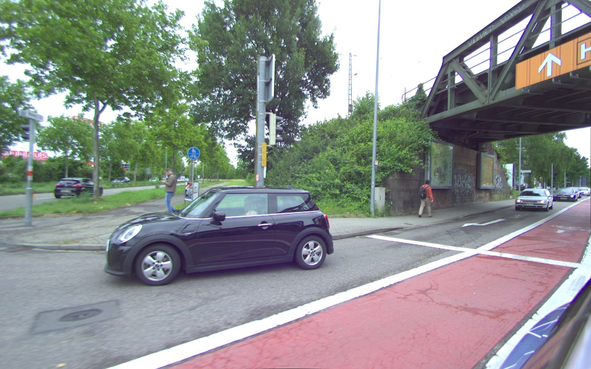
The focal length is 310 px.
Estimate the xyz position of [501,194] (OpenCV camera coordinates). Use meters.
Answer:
(19.87, 1.23, 28.87)

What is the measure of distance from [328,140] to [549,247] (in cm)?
1336

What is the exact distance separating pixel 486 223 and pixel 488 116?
25.2ft

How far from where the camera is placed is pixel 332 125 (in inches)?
816

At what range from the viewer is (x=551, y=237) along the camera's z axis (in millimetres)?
8875

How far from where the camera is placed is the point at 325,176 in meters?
16.0

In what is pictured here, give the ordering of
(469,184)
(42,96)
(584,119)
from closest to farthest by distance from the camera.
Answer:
1. (42,96)
2. (584,119)
3. (469,184)

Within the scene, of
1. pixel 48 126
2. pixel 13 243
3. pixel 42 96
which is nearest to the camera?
pixel 13 243

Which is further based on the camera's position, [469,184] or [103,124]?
[103,124]

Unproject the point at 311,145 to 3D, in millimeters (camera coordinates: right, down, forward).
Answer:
(1277, -2155, 19194)

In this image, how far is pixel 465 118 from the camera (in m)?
19.7

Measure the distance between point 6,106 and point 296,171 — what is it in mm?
33328

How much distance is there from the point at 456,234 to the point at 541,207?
48.9ft

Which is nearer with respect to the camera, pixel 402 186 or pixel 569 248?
pixel 569 248

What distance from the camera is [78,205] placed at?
1408cm

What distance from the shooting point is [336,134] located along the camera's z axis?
20328 mm

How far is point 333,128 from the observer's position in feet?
65.5

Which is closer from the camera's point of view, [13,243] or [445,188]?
[13,243]

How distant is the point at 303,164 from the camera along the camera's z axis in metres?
18.8

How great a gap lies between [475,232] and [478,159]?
16966 millimetres

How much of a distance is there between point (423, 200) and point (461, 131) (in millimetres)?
11821

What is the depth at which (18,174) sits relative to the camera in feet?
155

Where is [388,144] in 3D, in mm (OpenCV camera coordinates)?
(5196, -1882, 16395)
